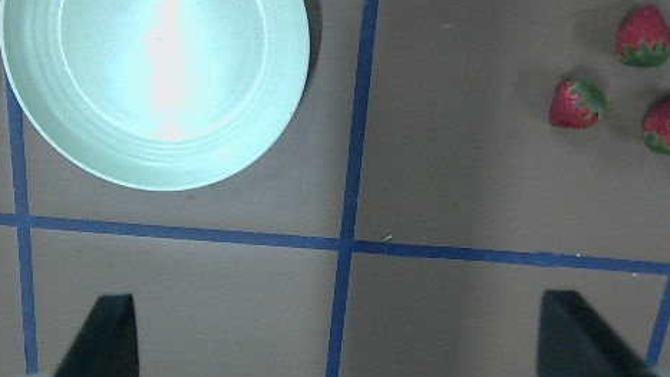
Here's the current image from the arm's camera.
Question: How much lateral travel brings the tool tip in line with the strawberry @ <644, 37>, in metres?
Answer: 0.197 metres right.

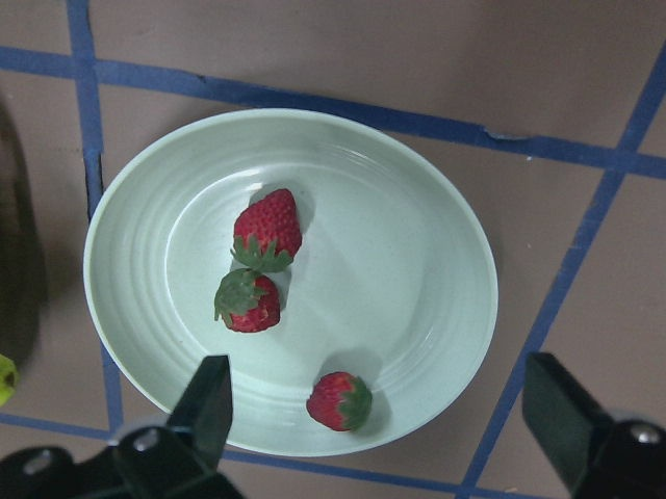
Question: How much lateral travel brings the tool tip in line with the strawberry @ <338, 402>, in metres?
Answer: 0.015 metres left.

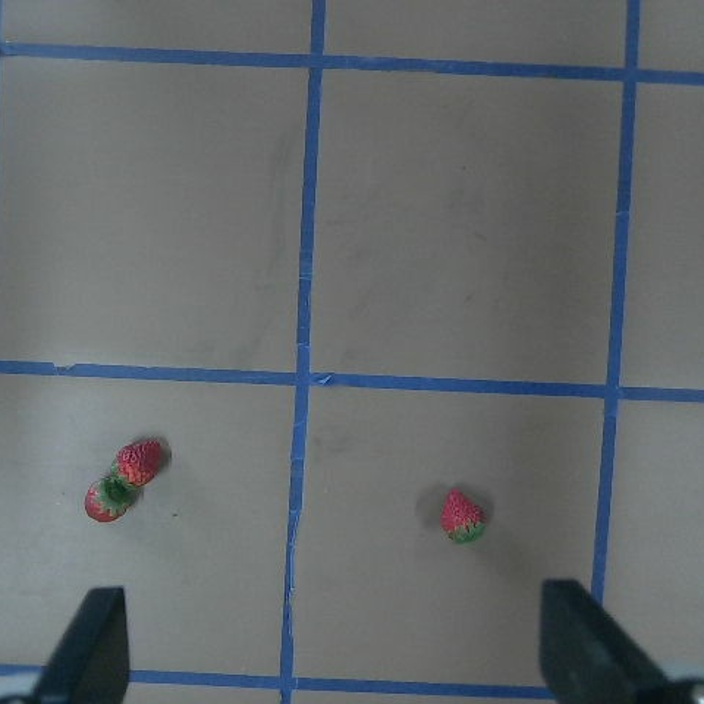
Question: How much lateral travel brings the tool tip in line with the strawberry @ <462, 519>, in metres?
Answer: 0.118 metres right.

